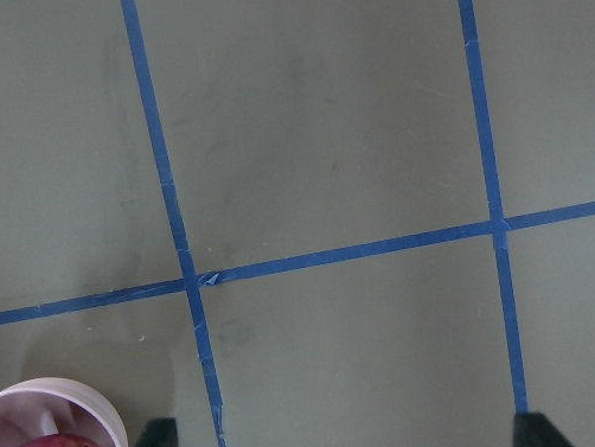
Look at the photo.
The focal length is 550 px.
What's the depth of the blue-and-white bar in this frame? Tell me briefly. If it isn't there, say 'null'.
null

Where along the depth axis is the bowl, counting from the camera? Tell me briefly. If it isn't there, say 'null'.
Roughly 41.5 cm.

